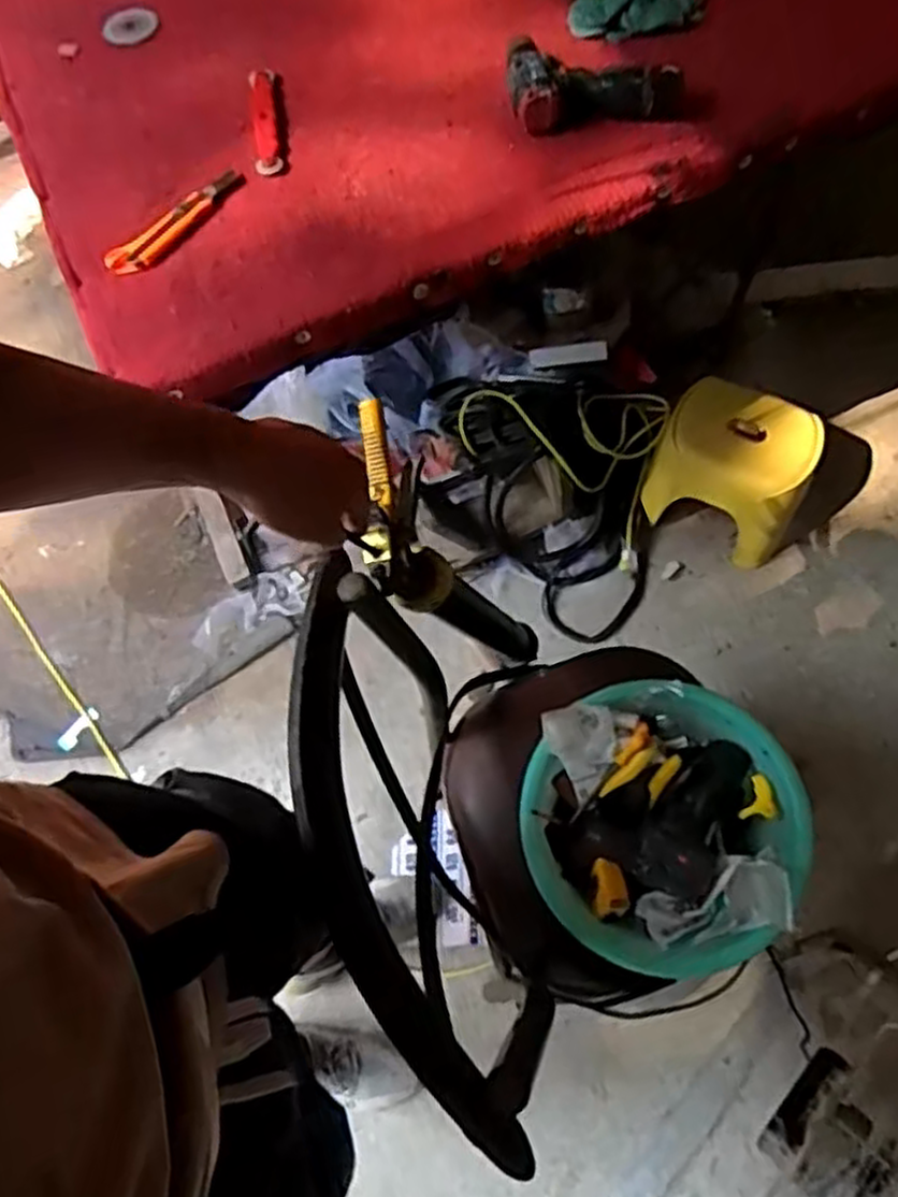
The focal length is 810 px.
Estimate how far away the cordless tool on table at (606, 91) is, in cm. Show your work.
Edge pixels: (506, 79), (681, 111)
Physical size ≈ 22.0 cm
Size in the image = √((681 − 506)² + (111 − 79)²) = 178 px
Depth = focal length × physical size ÷ size in the image = 810 × 22.0 ÷ 178 = 100.1 cm
